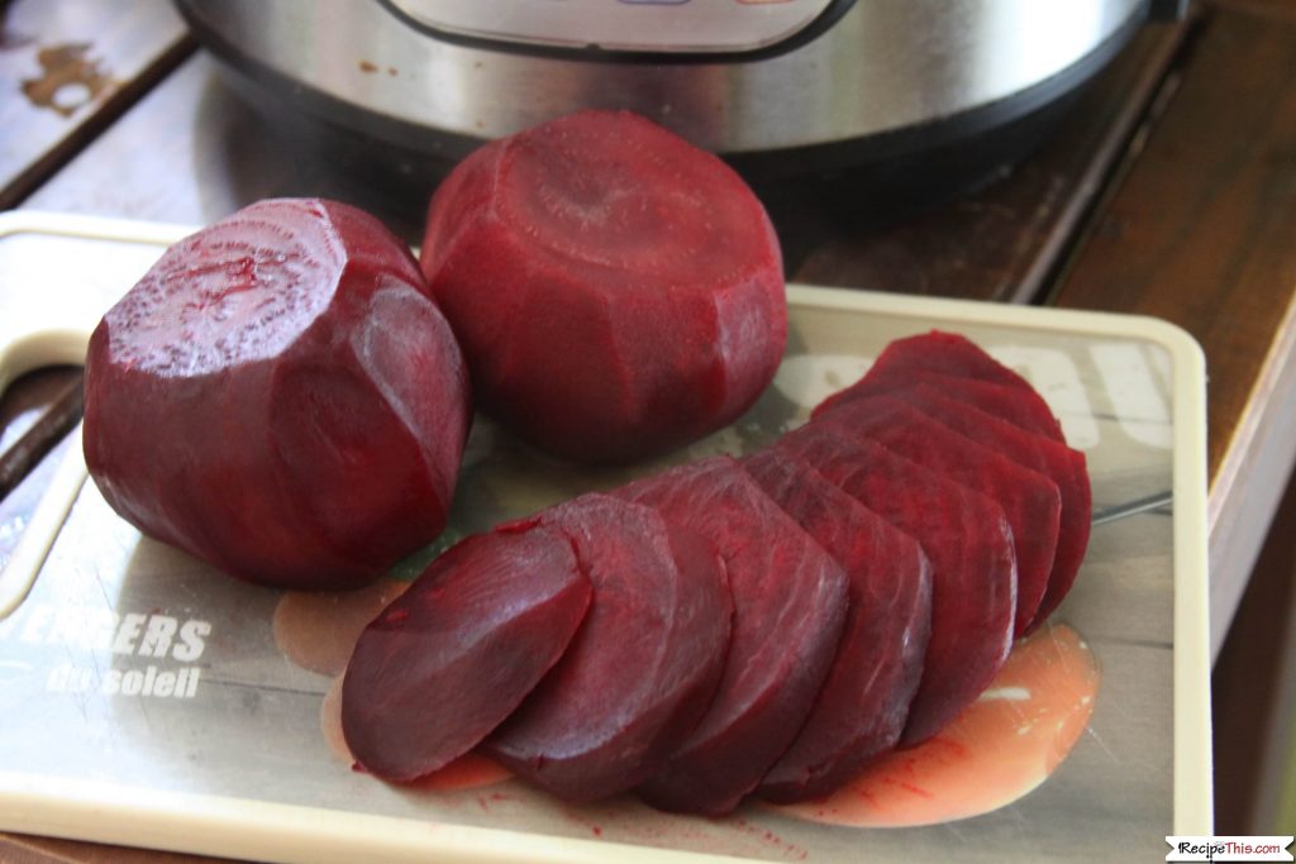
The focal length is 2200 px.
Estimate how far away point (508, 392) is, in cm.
45.0
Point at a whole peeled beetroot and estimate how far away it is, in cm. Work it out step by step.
Pixel: (279, 397)
Edge pixels: (158, 262), (411, 549)
Apparent size = √((411 - 158)² + (549 - 262)²) = 383 px
True size ≈ 7.2 cm
Distance = focal length × true size / apparent size = 2200 × 7.2 / 383 = 41.4 cm
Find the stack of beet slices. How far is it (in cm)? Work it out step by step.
Pixel: (742, 601)
Edge pixels: (347, 741), (1084, 482)
Apparent size = √((1084 - 347)² + (741 - 482)²) = 781 px
True size ≈ 14.4 cm
Distance = focal length × true size / apparent size = 2200 × 14.4 / 781 = 40.6 cm
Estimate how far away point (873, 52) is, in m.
0.473
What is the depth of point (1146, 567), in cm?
45.1
